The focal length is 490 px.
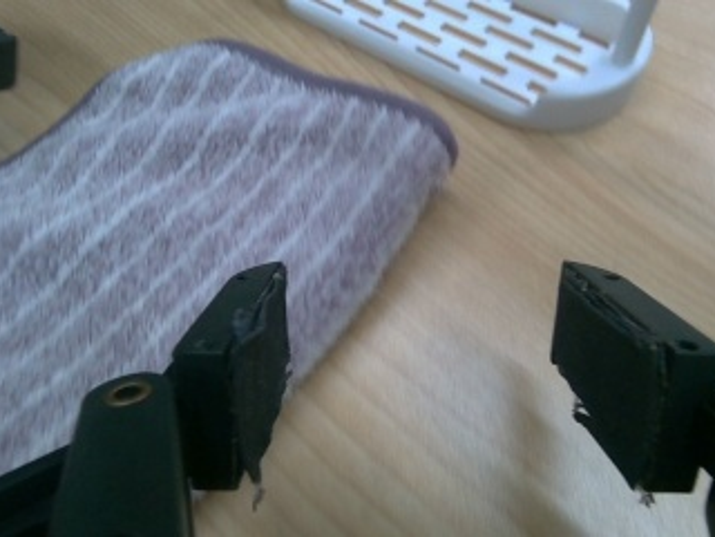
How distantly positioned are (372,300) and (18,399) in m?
0.101

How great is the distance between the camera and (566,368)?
0.095 metres

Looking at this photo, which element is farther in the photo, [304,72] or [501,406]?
[304,72]

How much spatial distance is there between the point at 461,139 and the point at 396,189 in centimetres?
4.6

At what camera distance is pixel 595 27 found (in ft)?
0.605

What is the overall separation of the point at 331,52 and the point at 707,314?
6.57 inches

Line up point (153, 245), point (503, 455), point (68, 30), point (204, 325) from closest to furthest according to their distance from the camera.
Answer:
1. point (204, 325)
2. point (503, 455)
3. point (153, 245)
4. point (68, 30)

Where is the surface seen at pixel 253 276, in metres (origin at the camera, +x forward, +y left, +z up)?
(0.092, 0.019, -0.001)

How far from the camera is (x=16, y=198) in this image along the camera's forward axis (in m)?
0.168

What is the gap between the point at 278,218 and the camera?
0.497ft

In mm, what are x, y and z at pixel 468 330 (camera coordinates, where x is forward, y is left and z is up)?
(140, -32, -18)

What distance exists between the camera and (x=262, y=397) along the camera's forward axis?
0.265 ft

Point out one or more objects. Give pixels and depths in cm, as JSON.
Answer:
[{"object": "towel", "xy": [132, 256], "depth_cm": 15.2}]

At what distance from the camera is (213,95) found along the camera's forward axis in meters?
0.176

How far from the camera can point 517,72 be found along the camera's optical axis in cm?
18.3

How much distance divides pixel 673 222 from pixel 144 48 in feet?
0.740

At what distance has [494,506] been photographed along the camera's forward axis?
11.9 centimetres

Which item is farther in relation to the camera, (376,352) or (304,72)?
(304,72)
